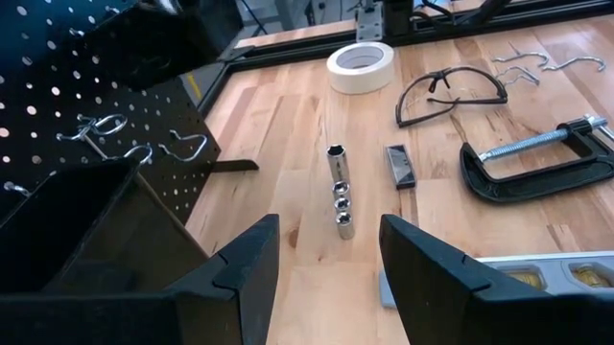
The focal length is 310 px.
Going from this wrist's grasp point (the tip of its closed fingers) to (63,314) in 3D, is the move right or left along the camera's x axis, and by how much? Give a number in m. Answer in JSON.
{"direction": "left", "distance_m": 0.038}

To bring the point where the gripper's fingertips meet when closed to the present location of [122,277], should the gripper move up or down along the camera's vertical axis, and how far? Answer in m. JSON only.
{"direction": "down", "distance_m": 0.041}

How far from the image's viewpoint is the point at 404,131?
435 mm

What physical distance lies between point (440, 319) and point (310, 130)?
43.1 centimetres

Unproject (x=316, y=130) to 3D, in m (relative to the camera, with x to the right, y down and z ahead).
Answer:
(0.010, -0.070, 0.484)

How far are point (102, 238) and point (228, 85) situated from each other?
544mm

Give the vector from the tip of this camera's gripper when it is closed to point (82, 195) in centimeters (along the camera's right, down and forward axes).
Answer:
(-17.5, -0.4, 11.3)

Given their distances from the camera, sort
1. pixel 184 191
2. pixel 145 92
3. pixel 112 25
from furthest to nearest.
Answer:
pixel 184 191, pixel 145 92, pixel 112 25

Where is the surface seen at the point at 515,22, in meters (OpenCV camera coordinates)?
(0.368, -0.273, 0.548)

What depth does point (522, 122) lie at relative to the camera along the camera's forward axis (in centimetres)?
39.5

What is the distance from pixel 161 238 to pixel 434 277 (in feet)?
0.647

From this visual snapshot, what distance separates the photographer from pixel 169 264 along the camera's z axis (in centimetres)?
22.3

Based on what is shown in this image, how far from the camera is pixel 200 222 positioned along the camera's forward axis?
0.405m

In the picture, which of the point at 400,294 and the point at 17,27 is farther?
the point at 17,27

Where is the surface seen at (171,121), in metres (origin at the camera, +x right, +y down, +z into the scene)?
(-0.163, -0.064, 0.366)

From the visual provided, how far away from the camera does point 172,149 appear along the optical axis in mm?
364

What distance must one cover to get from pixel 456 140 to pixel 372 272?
0.213m

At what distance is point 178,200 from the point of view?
1.213 feet

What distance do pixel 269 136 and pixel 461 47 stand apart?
14.93 inches

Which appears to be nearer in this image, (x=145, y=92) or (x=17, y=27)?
(x=17, y=27)

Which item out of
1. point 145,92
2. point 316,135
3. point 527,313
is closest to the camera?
point 527,313

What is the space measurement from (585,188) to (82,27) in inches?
19.71

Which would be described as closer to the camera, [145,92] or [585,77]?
[145,92]

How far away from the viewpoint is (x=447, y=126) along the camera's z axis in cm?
42.0

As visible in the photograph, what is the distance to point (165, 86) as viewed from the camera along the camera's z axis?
361 millimetres

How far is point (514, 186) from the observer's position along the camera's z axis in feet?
1.051

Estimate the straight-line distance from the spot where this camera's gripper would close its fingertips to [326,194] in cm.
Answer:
27.9
